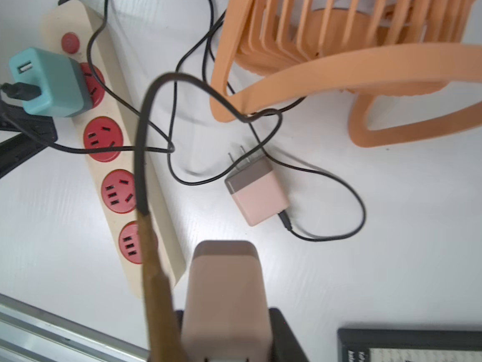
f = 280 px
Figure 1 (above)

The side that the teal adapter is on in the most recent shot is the left.
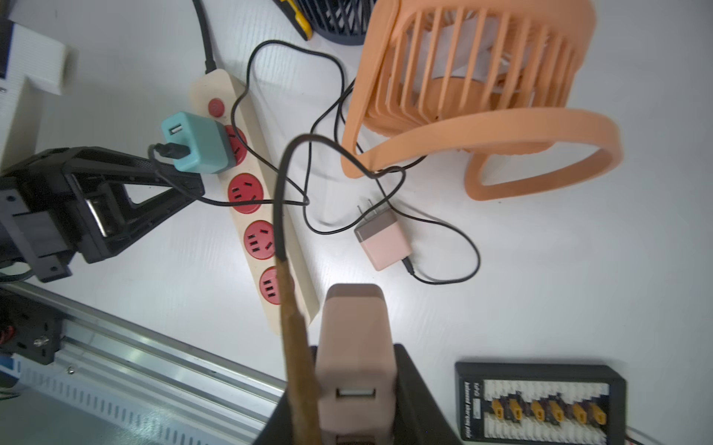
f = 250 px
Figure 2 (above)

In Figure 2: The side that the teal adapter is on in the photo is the left.
